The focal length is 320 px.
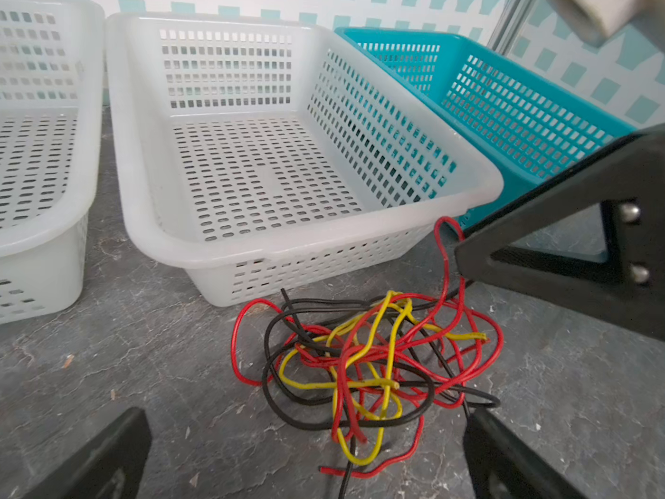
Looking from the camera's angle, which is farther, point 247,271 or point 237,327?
point 237,327

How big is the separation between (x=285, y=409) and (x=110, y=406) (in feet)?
0.355

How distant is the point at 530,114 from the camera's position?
0.482 m

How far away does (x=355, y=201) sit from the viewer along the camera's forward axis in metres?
0.362

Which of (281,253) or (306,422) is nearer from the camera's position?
(281,253)

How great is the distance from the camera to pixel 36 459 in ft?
0.527

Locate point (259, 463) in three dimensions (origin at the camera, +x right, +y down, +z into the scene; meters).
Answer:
(-0.044, 0.120, 0.188)

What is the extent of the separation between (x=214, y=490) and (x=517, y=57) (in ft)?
2.746

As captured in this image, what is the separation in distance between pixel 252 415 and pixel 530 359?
0.234m

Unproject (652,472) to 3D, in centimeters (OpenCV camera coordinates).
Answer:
(22.4, 14.8, 24.8)

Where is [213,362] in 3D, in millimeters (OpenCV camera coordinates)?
(-84, 74, 218)

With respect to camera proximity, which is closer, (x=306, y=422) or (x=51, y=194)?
(x=306, y=422)

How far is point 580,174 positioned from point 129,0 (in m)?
0.491

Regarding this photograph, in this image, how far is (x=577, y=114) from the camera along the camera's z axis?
0.437 meters

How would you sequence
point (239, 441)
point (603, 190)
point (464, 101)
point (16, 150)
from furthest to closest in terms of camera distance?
1. point (464, 101)
2. point (16, 150)
3. point (239, 441)
4. point (603, 190)

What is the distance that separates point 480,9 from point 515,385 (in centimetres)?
65.6

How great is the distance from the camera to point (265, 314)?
0.251 metres

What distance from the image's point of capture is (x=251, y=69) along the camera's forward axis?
40.0 centimetres

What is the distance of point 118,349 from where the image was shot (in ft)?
0.677

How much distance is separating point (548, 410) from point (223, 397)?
0.796 feet

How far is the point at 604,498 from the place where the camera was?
227 millimetres

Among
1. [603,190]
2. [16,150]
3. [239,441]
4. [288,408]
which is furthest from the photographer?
[16,150]

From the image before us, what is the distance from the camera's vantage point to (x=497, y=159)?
0.280m
